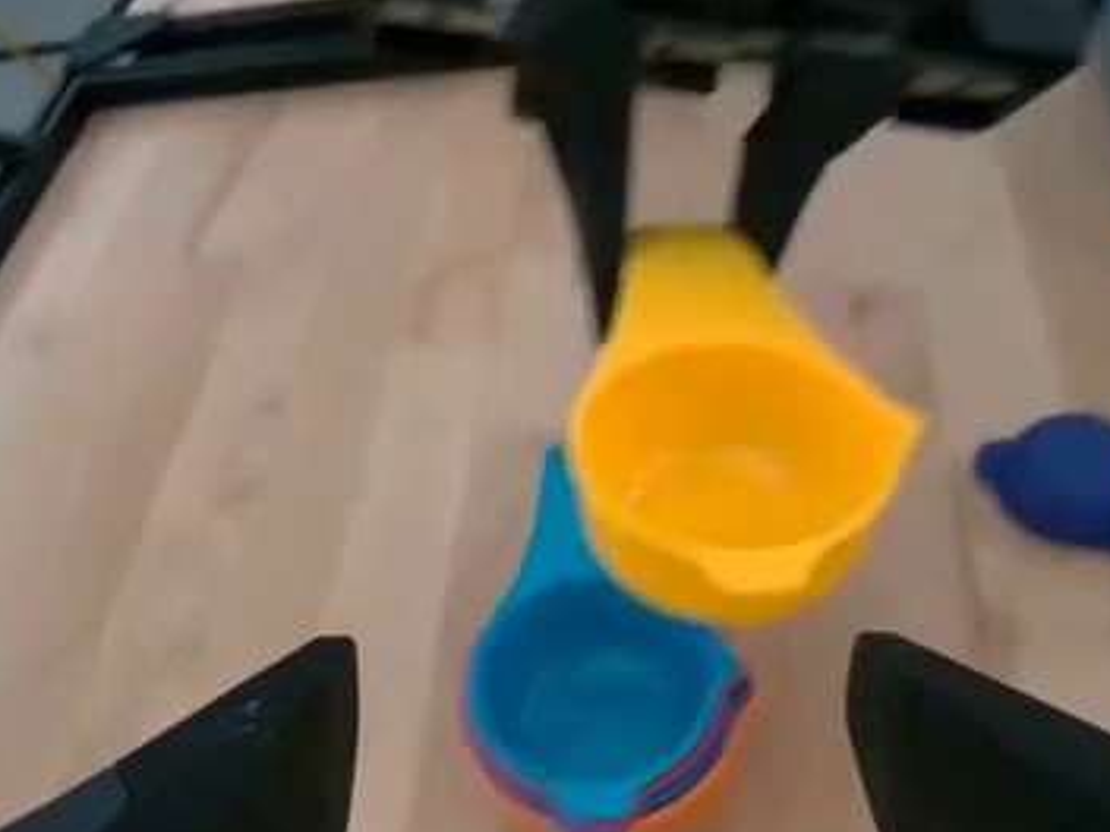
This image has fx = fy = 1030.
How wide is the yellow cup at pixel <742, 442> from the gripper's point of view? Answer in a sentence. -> From the image, the width of the yellow cup at pixel <742, 442> is estimated at 6.6 cm.
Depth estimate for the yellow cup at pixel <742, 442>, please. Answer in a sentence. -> The camera is separated from the yellow cup at pixel <742, 442> by 22.9 cm.
